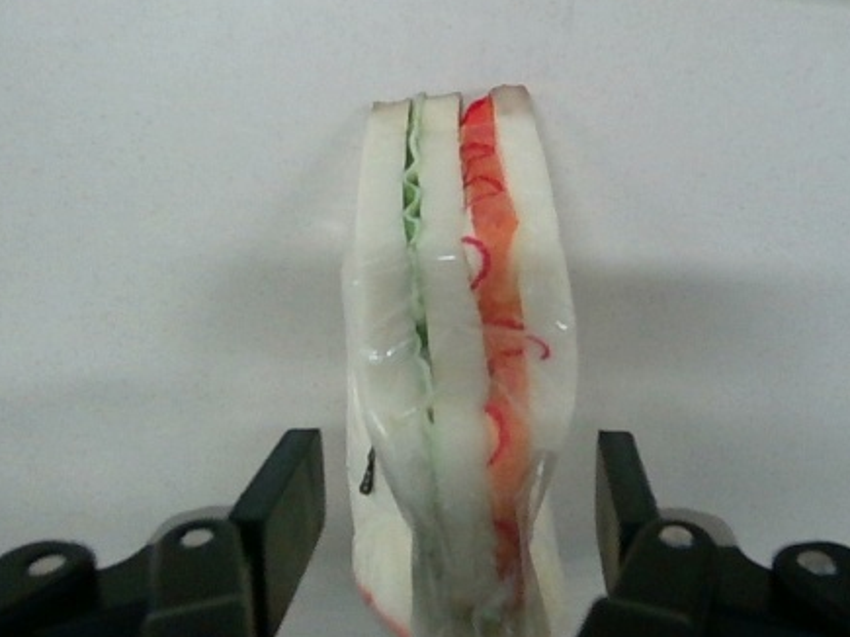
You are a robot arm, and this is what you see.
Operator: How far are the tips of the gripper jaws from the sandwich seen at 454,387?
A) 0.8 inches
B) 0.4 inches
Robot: A) 0.8 inches
